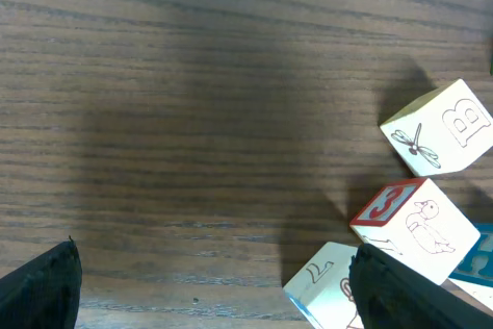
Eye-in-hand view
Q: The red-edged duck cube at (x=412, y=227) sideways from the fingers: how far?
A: Right: 3.1 inches.
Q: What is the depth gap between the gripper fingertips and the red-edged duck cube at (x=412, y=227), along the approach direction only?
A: 1.3 inches.
